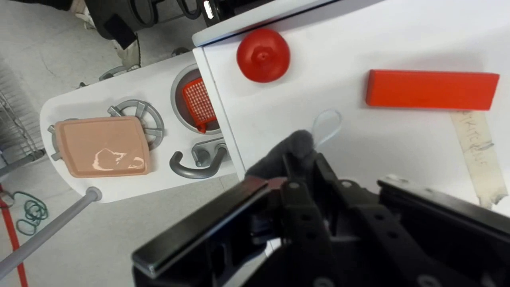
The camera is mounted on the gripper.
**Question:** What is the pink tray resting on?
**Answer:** A round metal burner grate.

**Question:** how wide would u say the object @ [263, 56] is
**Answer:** The object @ [263, 56]: about 3.8 centimetres.

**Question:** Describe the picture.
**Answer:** A dark gripper hangs over a white surface with a round red object and a red block, beside a toy kitchen counter with a sink, a faucet and a pink tray on a burner.

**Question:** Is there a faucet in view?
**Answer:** Yes, there is.

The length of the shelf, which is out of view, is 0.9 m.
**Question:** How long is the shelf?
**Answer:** The shelf is 0.9 m long.

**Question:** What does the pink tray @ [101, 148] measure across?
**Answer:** I'd say 15.0 centimetres.

